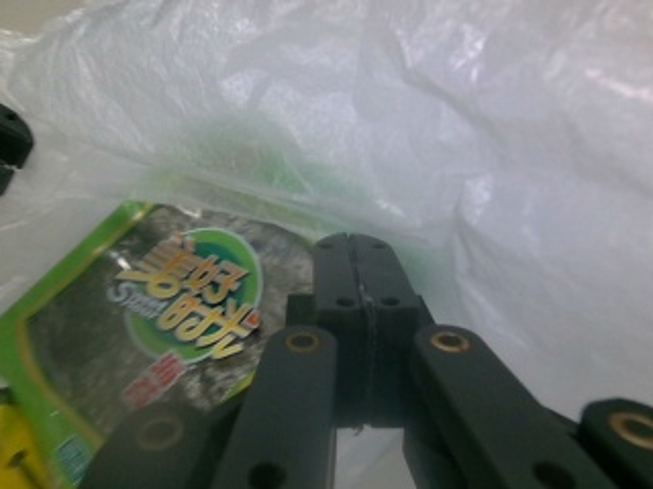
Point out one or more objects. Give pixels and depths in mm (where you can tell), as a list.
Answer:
- packet (154, 306): 155 mm
- film (541, 153)

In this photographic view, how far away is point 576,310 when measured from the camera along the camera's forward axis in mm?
147

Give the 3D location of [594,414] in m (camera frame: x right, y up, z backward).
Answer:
(0.035, -0.022, -0.058)

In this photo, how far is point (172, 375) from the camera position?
14.0cm

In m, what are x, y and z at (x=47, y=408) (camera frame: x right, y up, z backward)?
(-0.090, -0.053, -0.139)

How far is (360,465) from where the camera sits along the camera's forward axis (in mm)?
120

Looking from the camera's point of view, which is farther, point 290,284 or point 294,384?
point 290,284

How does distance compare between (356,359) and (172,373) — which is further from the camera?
(172,373)

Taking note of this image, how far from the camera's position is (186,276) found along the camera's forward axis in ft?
0.52

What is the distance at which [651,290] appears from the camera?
0.14m

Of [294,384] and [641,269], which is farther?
[641,269]

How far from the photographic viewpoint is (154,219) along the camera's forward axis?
0.565 feet

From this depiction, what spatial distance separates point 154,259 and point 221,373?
2.12 inches

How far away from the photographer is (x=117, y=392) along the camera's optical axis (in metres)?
0.14

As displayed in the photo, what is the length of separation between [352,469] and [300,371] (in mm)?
72

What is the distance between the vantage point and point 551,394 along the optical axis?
0.430 feet

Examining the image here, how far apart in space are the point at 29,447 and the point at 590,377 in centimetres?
17.5

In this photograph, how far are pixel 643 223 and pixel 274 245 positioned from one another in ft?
0.41
